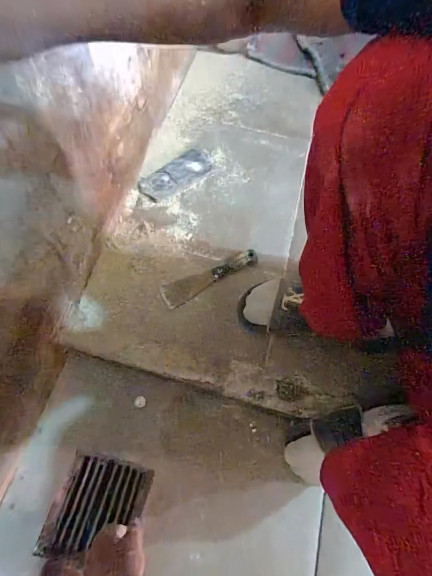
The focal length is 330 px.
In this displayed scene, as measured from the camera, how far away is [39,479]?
1.823 ft

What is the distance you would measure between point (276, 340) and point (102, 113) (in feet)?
1.58

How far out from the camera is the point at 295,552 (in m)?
0.52

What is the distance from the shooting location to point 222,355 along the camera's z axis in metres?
0.58

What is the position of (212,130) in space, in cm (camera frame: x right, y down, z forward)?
(-0.9, -40.6, 84.0)

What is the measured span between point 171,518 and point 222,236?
0.52 metres

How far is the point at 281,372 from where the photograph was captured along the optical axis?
1.893ft

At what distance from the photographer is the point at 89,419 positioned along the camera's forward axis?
59.0cm

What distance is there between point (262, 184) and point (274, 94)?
340mm

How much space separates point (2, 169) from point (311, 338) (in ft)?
1.65

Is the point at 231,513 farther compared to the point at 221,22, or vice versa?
the point at 231,513

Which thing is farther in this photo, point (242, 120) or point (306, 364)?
point (242, 120)

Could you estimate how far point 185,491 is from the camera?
1.838ft

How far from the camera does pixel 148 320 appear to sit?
23.70 inches

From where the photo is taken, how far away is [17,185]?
0.38 metres

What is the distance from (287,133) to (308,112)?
0.10m

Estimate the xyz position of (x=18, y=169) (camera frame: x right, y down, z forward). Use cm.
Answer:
(-22.8, -13.7, 37.7)

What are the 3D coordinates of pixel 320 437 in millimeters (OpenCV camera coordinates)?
(180, 258, 563)

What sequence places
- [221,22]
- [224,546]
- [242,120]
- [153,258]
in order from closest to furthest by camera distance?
[221,22]
[224,546]
[153,258]
[242,120]

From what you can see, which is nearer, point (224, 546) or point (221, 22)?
point (221, 22)

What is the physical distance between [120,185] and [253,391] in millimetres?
478

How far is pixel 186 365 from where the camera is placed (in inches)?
22.62

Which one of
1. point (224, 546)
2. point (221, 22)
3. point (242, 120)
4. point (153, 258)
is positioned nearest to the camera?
point (221, 22)
